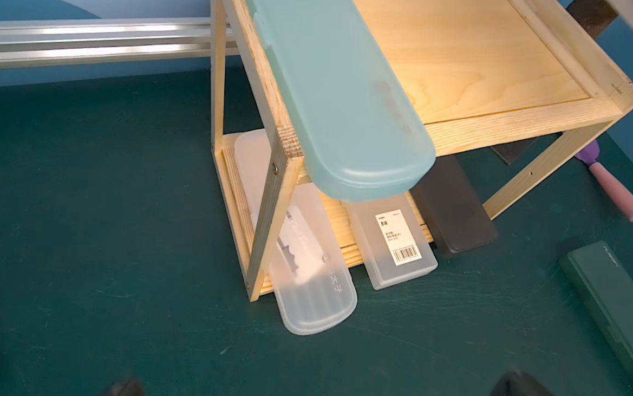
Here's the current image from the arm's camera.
Give the depth of the surface at column 67, row 140 relative to the camera.
39.1 cm
Can you measure the surface at column 501, row 286 to the surface at column 526, row 253?
6.6 cm
How far is the surface at column 79, row 24 from me, looking through this camera?
35.2 cm
Estimate the distance from the camera to the surface at column 211, row 329.
34.5 cm
